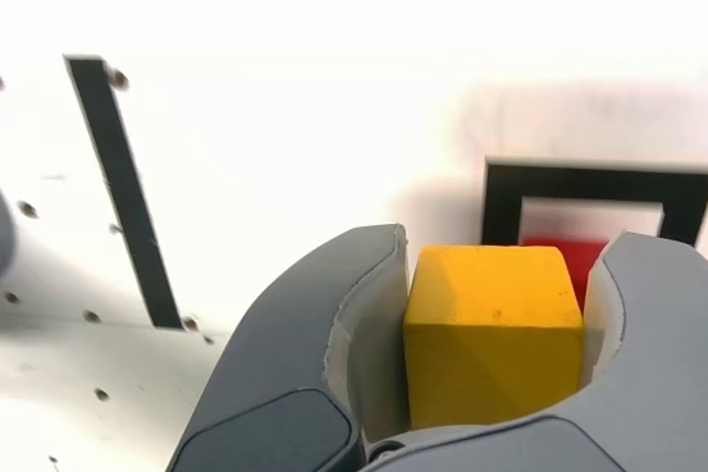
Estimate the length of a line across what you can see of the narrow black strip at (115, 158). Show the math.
Real size ≈ 14.8 cm
Edge pixels: (83, 58), (171, 328)
Apparent size = √((171 − 83)² + (328 − 58)²) = 284 px
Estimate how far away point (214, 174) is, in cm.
24.2
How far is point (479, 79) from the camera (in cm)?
20.4
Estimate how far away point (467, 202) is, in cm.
23.1
